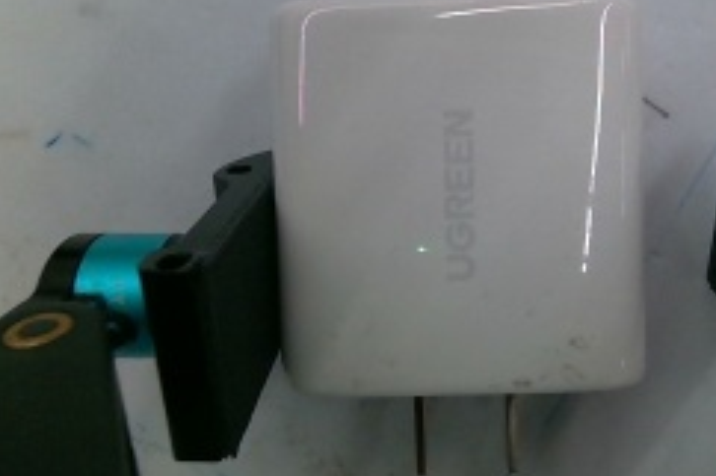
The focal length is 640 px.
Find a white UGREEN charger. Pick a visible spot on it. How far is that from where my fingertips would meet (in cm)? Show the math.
Where the fingertips would meet: pixel (507, 225), depth ≈ 11.4 cm
White UGREEN charger: pixel (460, 122), depth ≈ 7.6 cm
Ahead = object depth - fingertip depth = 7.6 - 11.4 = -3.8 cm
Right of the fingertips ≈ -0.9 cm
Down from the fingertips ≈ -1.5 cm
Distance = √(ahead² + right² + down²) = √((-3.8)² + (-0.9)² + (-1.5)²) = 4.2 cm
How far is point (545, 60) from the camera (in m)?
0.075
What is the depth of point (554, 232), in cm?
7.6
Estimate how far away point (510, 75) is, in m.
0.076
